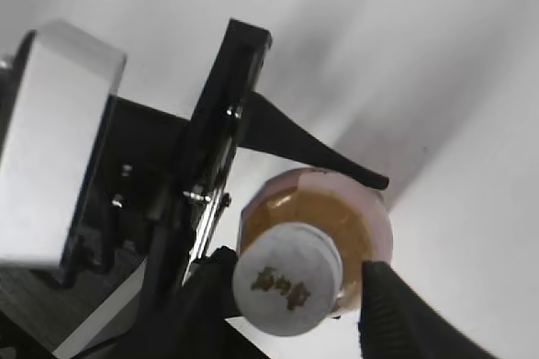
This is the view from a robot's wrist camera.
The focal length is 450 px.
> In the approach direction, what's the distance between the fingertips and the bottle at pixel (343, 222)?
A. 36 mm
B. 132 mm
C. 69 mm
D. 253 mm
A.
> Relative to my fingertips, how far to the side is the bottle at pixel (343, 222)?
Right 19 mm.
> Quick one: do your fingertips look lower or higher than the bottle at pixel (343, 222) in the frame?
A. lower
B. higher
A.
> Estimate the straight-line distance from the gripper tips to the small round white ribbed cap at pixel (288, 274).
7 mm.
